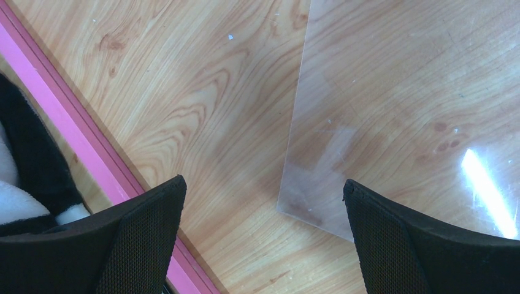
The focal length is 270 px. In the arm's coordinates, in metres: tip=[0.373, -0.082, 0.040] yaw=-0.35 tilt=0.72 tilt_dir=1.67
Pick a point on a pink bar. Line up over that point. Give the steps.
Pink bar: pixel (27, 60)
Going straight down, the gripper lands at: (278, 169)
Error right in the picture ~ -0.192 m
Error up in the picture ~ 0.069 m
Picture right, in the arm's axes = (cos(yaw), sin(yaw)) = (cos(-0.35), sin(-0.35)) = (0.939, -0.343)
Picture up, in the arm's axes = (-sin(yaw), cos(yaw)) = (0.343, 0.939)
Move = error right * picture right + error up * picture up = -0.192 * (0.939, -0.343) + 0.069 * (0.343, 0.939) = (-0.157, 0.131) m
Goal = tip + move = (0.373, -0.082) + (-0.157, 0.131) = (0.216, 0.049) m
Length of the move = sqrt((-0.157)**2 + 0.131**2) = 0.204 m
Lined up before moving (within 0.02 m)? 0.204 >= 0.02, so no
